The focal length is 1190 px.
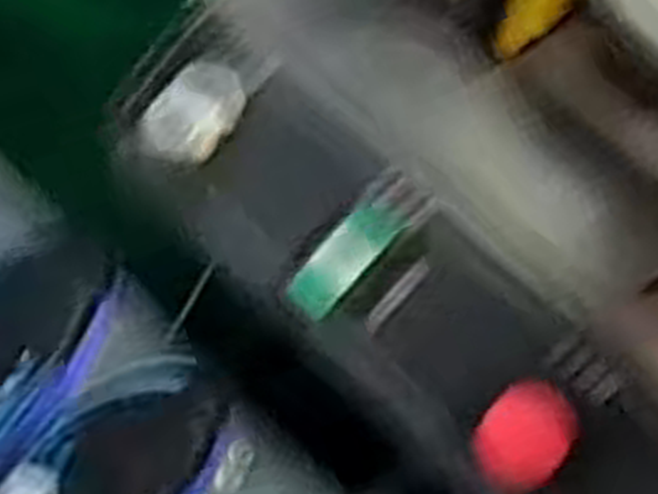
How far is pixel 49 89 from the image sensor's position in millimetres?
1527

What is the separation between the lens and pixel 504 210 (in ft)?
1.981

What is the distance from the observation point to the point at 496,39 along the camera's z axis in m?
0.589

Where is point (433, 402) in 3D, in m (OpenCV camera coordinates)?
(0.052, 0.077, 0.607)

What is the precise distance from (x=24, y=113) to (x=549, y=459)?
1106 mm

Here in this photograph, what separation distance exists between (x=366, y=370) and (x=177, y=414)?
13.9cm

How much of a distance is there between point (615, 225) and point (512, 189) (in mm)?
54

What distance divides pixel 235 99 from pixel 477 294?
0.157 metres

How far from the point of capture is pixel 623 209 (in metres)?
0.614

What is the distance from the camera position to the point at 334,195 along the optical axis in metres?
0.616

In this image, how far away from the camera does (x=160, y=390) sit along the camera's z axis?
692 mm

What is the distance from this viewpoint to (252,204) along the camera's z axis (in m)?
0.620

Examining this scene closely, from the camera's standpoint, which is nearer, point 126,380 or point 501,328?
point 501,328

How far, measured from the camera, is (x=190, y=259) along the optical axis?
0.636m

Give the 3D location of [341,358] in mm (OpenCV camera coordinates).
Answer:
(6, 57, 620)

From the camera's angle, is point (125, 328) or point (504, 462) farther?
point (125, 328)

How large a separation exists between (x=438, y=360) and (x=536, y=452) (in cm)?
6.6

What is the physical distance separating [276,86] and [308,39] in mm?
30

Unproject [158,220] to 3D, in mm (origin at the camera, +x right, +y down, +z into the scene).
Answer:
(-92, -14, 641)

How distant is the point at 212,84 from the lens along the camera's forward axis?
1.999 ft
